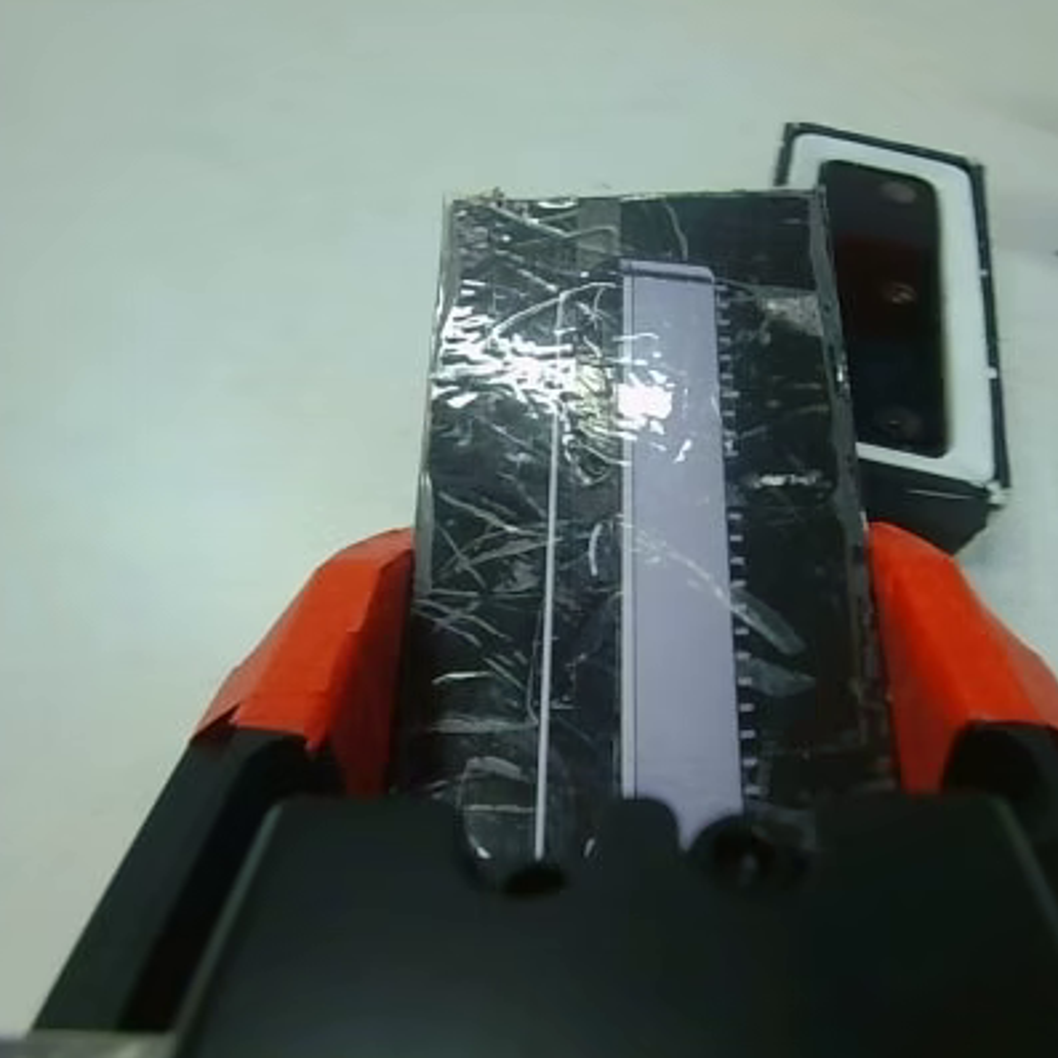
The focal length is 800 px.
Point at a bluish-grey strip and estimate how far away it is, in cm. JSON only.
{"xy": [680, 550], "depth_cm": 10.8}
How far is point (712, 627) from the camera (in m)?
0.104
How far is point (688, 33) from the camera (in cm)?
26.1
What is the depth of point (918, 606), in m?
0.097
